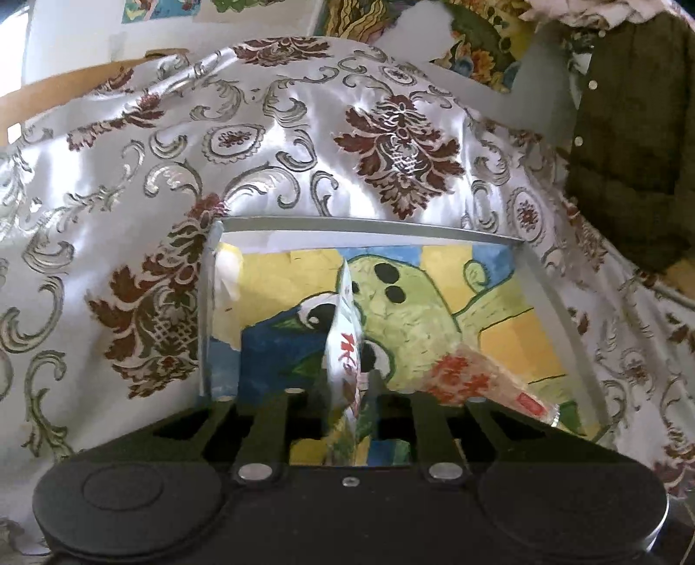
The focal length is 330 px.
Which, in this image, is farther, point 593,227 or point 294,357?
point 593,227

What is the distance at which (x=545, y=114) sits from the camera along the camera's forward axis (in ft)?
2.37

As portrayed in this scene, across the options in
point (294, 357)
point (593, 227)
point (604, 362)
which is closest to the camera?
point (294, 357)

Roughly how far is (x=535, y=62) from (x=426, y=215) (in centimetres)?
76.6

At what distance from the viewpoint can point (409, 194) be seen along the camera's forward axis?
35.0 cm

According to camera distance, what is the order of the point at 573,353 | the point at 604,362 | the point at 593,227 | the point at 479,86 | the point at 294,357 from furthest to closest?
1. the point at 479,86
2. the point at 593,227
3. the point at 604,362
4. the point at 573,353
5. the point at 294,357

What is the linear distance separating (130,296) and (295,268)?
151mm

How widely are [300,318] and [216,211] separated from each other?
4.89 inches

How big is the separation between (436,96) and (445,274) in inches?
12.13

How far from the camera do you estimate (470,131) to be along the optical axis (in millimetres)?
419

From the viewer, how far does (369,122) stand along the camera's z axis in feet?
1.18

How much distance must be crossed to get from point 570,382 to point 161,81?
0.67 metres

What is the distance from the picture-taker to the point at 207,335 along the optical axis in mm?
206

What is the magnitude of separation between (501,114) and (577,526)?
3.218ft

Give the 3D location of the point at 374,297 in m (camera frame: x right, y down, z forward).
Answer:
(0.021, -0.003, 0.293)

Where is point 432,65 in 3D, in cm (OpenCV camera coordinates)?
(20.9, -60.3, 65.6)

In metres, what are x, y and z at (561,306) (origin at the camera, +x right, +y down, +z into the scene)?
(0.248, 0.007, 0.327)

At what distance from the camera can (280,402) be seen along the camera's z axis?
0.09m

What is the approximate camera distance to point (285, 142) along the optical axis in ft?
1.05

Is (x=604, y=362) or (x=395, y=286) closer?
(x=395, y=286)

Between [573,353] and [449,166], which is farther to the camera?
[449,166]

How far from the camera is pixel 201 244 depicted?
26.1 cm

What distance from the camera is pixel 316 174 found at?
32.2 centimetres
